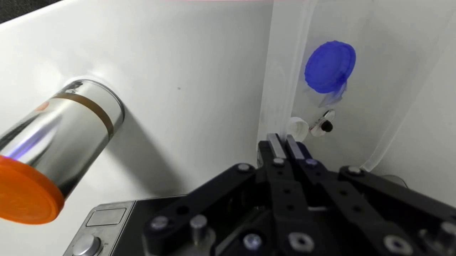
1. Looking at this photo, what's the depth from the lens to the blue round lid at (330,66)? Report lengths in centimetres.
About 22 cm.
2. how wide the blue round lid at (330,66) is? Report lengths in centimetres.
Maybe 4 cm.
